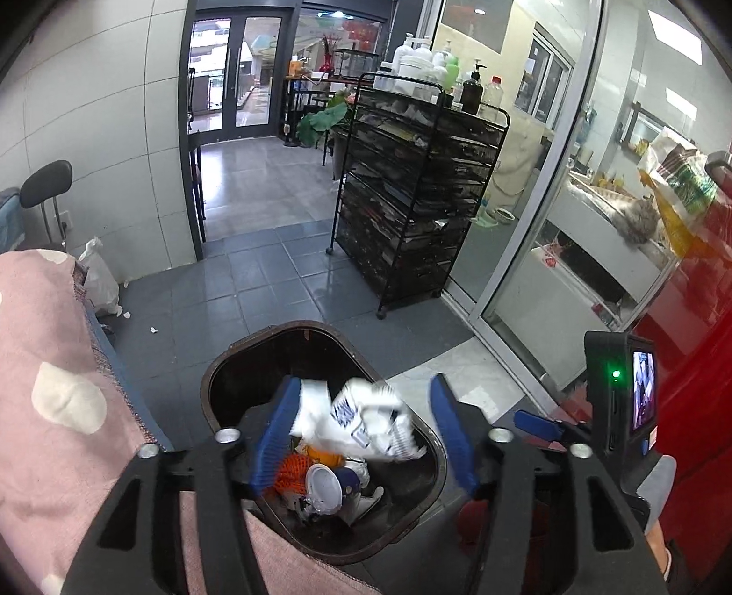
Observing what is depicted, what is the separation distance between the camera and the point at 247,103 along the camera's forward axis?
3.171 meters

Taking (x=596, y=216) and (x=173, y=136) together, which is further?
(x=173, y=136)

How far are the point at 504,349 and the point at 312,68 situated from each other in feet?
13.894

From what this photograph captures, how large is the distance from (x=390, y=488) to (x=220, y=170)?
3059 mm

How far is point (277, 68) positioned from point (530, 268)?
410.7 centimetres

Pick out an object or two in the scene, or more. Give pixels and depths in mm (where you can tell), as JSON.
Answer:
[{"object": "brown trash bin", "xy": [216, 368], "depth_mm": 325}, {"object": "black wire drawer cart", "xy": [412, 204]}, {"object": "glass sliding door", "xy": [552, 228]}]

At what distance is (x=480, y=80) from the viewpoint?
0.733 meters

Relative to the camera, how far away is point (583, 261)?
2.603 feet

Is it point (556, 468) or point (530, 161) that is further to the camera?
point (530, 161)

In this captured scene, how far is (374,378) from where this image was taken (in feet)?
1.175

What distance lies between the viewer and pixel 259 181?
233.5 cm

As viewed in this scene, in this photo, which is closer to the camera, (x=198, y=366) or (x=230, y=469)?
(x=230, y=469)

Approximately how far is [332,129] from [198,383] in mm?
1704

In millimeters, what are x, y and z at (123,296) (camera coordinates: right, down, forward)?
(-1129, -18, 983)

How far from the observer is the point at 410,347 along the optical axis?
1.090m

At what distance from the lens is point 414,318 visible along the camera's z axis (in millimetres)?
1206

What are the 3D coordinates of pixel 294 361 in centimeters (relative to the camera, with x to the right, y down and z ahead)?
(-11.2, 9.9, 43.1)

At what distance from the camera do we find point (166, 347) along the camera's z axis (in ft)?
2.852
